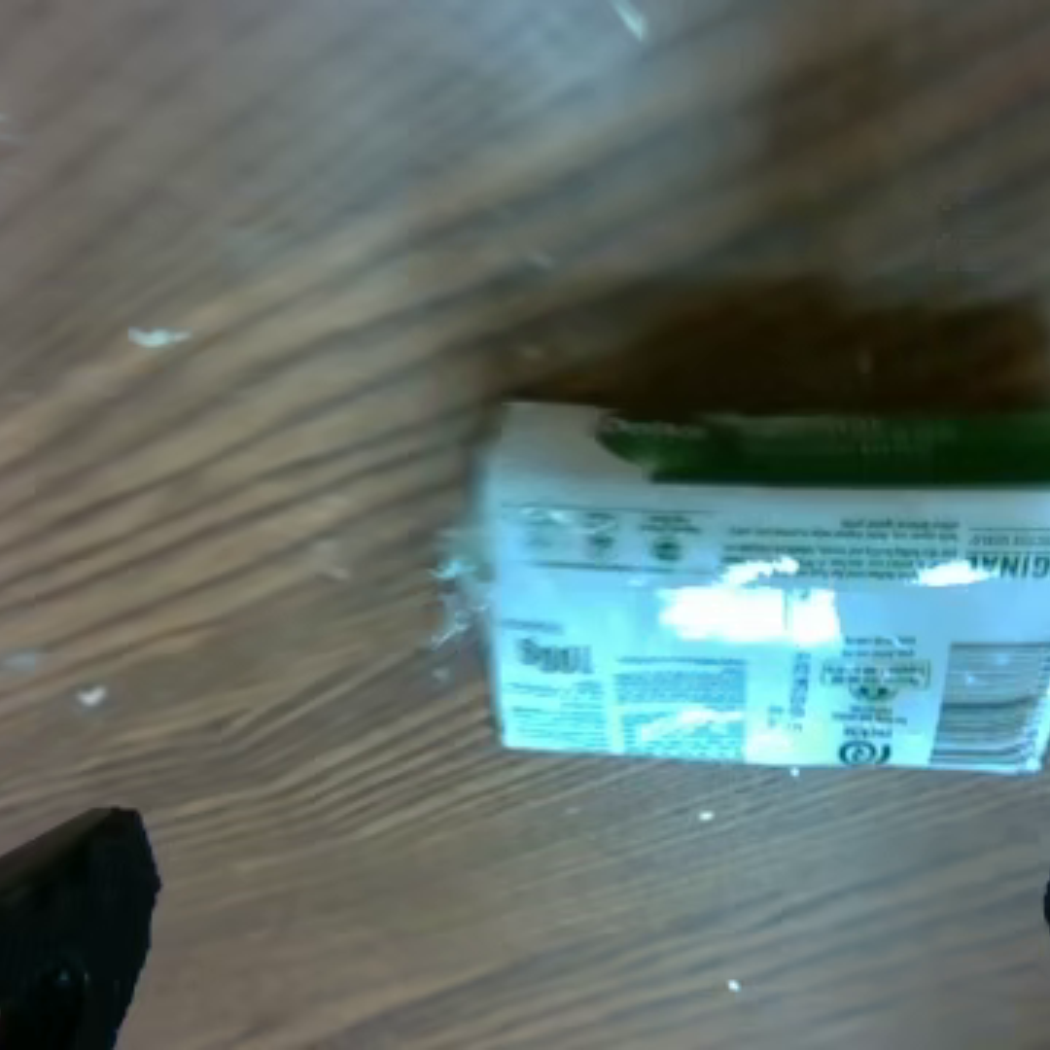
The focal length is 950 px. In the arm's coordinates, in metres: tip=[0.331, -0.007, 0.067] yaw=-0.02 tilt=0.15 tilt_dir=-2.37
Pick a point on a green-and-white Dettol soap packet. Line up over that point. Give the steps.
Green-and-white Dettol soap packet: at (800, 584)
Going straight down, the gripper lands at: (621, 607)
Error right in the picture ≈ 0.025 m
Error up in the picture ≈ 0.006 m
Picture right, in the arm's axes = (cos(yaw), sin(yaw)) = (cos(-0.02), sin(-0.02)) = (1.000, -0.020)
Picture up, in the arm's axes = (-sin(yaw), cos(yaw)) = (0.020, 1.000)
Move = error right · picture right + error up · picture up = 0.025 · (1.000, -0.020) + 0.006 · (0.020, 1.000) = (0.025, 0.005) m
Target = tip + move = (0.331, -0.007) + (0.025, 0.005) = (0.356, -0.002) m
Distance to move = √(0.025² + 0.005²) = 0.025 m
Lined up before moving (within 0.02 m)? 0.025 ≥ 0.02, so no
